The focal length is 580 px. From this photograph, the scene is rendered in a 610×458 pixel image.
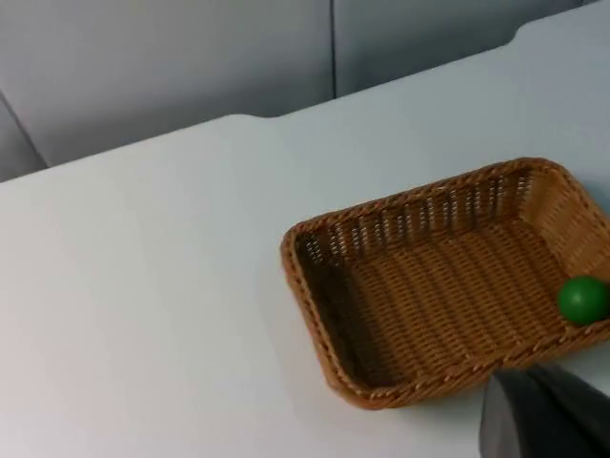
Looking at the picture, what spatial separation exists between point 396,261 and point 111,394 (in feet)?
0.99

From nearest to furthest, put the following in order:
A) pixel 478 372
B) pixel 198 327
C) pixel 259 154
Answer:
pixel 478 372, pixel 198 327, pixel 259 154

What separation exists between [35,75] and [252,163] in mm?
267

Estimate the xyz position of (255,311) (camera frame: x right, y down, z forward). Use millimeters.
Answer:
(-52, 71, 578)

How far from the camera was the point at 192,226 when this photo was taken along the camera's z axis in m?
0.65

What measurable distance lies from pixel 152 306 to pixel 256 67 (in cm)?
35.3

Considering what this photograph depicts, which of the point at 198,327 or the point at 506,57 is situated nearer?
the point at 198,327

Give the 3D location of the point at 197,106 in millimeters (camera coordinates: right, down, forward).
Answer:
(-149, -178, 786)

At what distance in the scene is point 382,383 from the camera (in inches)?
20.45

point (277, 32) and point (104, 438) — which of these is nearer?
point (104, 438)

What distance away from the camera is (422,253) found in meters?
0.60

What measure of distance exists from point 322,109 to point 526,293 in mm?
349

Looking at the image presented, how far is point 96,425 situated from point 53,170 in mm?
348

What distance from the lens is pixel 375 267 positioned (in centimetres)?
59.6

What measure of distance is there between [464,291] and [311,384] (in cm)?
17.5

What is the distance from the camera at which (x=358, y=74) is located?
812mm

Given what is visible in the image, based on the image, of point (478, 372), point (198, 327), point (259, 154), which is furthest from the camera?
point (259, 154)

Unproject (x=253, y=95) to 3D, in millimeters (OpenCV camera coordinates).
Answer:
(-76, -196, 800)

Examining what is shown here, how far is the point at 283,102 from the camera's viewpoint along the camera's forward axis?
82.4 centimetres

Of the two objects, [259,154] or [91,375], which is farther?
[259,154]

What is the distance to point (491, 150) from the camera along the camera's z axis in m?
0.69

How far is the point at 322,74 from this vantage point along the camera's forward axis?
0.81 m

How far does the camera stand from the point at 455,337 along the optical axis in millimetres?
542
